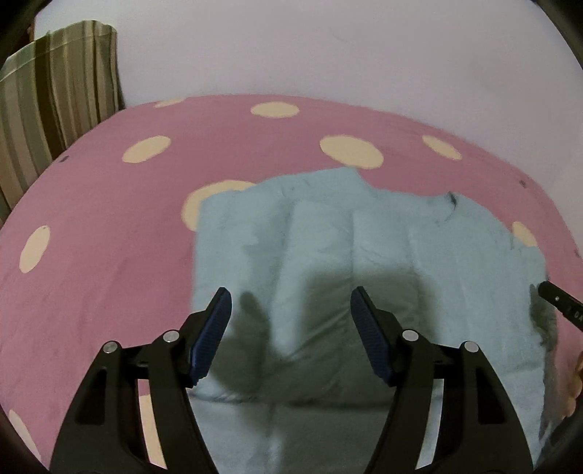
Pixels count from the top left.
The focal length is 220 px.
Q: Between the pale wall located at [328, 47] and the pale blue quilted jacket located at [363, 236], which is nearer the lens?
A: the pale blue quilted jacket
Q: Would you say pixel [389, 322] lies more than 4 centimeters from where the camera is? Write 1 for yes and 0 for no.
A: 1
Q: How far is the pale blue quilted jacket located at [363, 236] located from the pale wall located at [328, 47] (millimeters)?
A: approx. 544 millimeters
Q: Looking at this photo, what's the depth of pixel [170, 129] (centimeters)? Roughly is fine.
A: approx. 40 centimeters
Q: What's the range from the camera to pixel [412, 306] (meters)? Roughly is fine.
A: approx. 0.16 meters
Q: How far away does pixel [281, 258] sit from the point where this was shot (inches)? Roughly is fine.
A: approx. 7 inches
